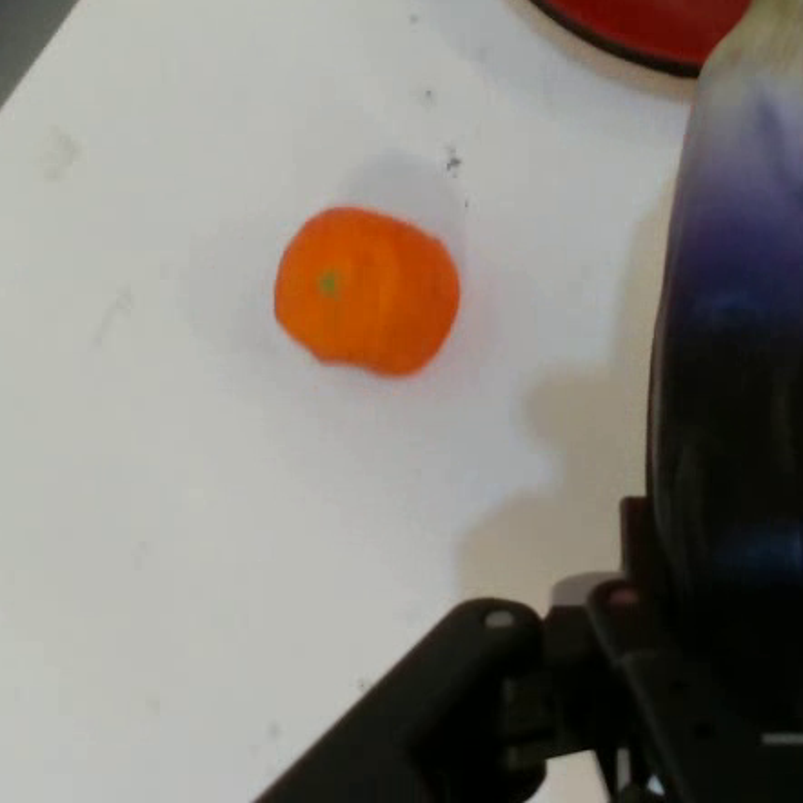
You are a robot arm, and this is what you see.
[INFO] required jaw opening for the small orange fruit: 6.7 cm
